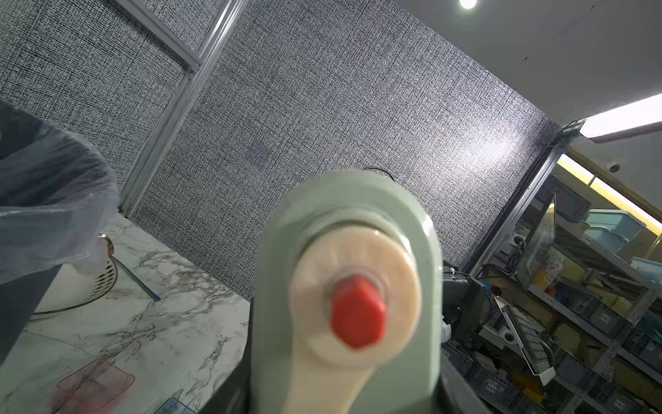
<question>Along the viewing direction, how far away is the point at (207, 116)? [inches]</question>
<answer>27.5 in</answer>
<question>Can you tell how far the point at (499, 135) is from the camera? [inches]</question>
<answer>26.7 in</answer>
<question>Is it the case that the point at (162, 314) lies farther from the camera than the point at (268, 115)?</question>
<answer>No</answer>
